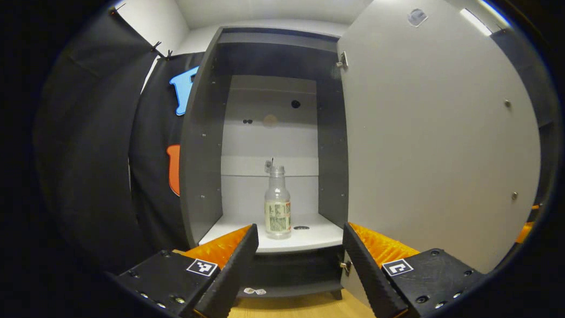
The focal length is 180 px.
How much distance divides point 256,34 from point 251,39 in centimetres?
2.6

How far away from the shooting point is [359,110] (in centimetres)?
30.3

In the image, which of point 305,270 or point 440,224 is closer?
point 440,224

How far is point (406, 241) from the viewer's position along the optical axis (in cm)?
16.8

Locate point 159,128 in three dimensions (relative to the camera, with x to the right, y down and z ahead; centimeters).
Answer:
(-67.0, -16.6, 74.5)

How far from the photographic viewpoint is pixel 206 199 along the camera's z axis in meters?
0.413

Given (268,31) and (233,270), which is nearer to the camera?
(233,270)

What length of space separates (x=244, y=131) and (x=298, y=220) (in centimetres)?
38.4

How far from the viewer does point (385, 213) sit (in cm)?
22.4

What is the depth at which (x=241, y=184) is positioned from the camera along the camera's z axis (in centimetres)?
57.9

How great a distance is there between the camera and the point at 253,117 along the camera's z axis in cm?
59.9

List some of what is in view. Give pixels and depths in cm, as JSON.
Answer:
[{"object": "bottle", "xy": [278, 203], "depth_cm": 37.3}, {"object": "white shelf", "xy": [312, 237], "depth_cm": 36.7}, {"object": "cabinet door", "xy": [437, 132], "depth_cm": 13.5}]

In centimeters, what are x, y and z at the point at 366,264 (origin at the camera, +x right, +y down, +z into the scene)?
(4.9, 7.6, 8.0)

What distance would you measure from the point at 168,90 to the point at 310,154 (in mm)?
900

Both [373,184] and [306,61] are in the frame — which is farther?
[306,61]

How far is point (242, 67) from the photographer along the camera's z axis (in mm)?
530

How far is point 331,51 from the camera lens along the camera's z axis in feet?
1.243

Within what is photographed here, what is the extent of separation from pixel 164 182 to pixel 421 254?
0.950m
